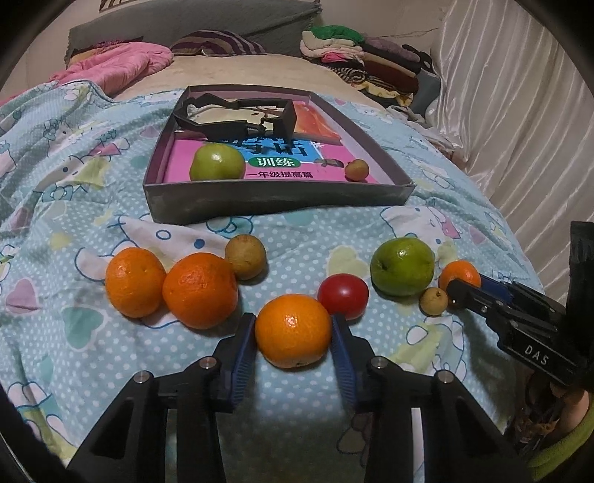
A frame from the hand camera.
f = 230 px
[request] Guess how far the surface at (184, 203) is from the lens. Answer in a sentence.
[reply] The depth of the surface at (184, 203) is 132mm.
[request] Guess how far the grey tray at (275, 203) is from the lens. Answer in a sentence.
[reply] The depth of the grey tray at (275, 203) is 154mm.
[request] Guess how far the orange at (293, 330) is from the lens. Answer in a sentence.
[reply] The depth of the orange at (293, 330) is 98mm.
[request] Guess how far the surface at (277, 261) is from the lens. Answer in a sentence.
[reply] The depth of the surface at (277, 261) is 144mm.
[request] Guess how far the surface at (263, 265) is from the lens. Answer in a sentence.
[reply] The depth of the surface at (263, 265) is 132mm.
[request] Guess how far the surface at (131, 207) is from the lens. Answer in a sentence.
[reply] The depth of the surface at (131, 207) is 141mm.
